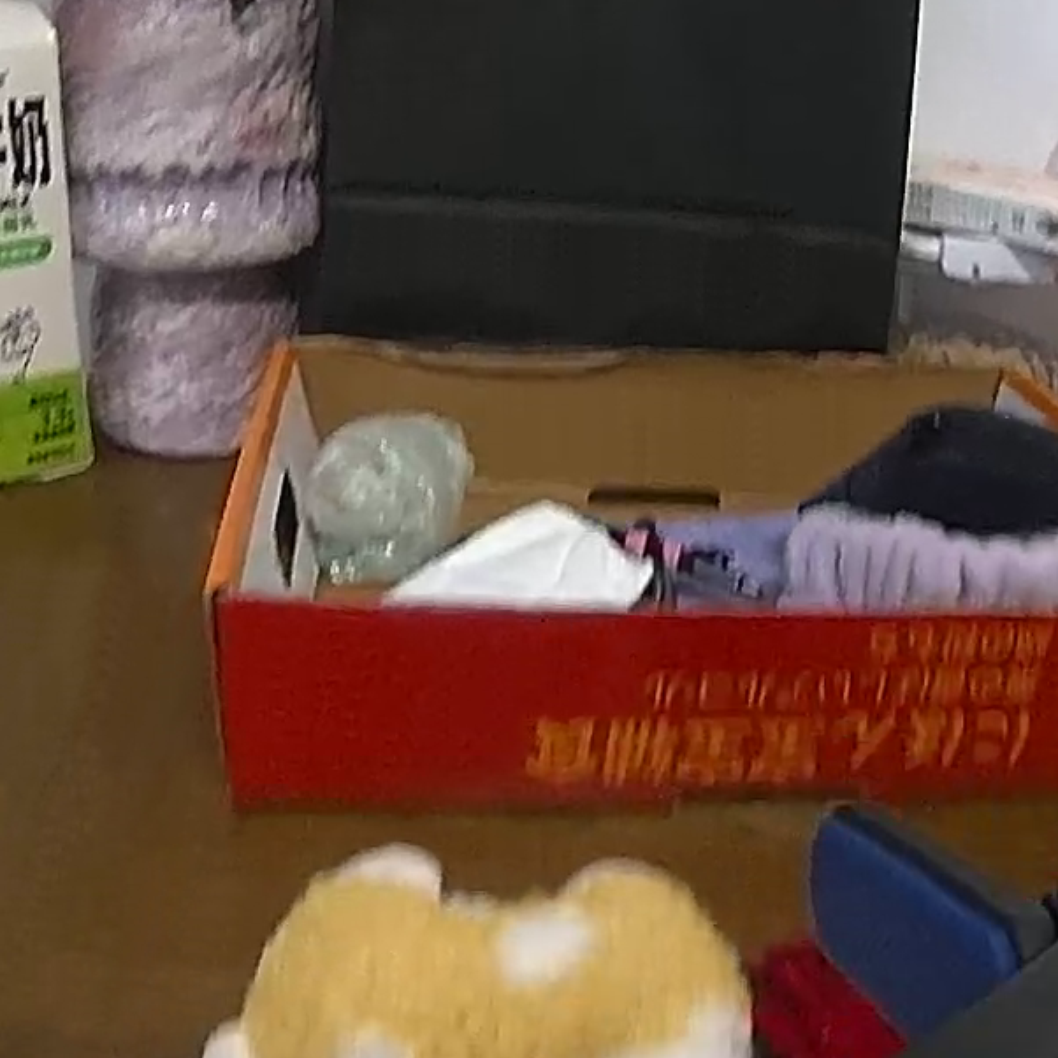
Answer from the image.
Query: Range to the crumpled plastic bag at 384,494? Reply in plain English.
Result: The camera depth at the crumpled plastic bag at 384,494 is 48.2 cm.
